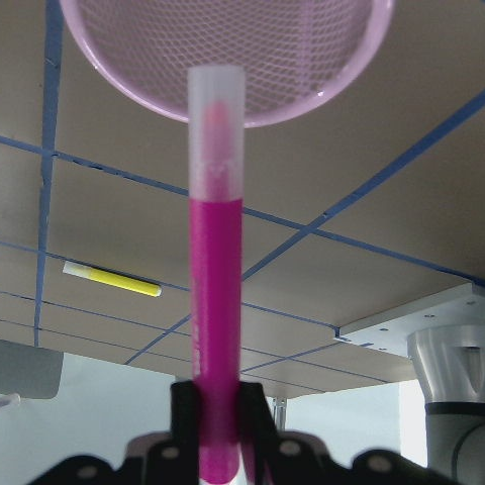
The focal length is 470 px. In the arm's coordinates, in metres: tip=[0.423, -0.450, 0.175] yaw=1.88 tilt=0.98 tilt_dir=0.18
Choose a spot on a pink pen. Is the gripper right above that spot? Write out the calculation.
Pink pen: pixel (215, 304)
Spot straight below the gripper: (266, 35)
Offset right in the picture ≈ -0.005 m
Offset up in the picture ≈ 0.043 m, ignoring height (the point only appears below the landing spot because of the viewpoint)
Picture right, in the arm's axes = (cos(yaw), sin(yaw)) = (cos(1.88), sin(1.88)) = (-0.304, 0.953)
Picture up, in the arm's axes = (-sin(yaw), cos(yaw)) = (-0.953, -0.304)
Move = offset right × picture right + offset up × picture up = -0.005 × (-0.304, 0.953) + 0.043 × (-0.953, -0.304) = (-0.039, -0.018) m
Target = tip + move = (0.423, -0.450) + (-0.039, -0.018) = (0.384, -0.468) m
Length of the move = √((-0.039)² + (-0.018)²) = 0.043 m
Lined up (within 0.02 m)? 0.043 ≥ 0.02, so no
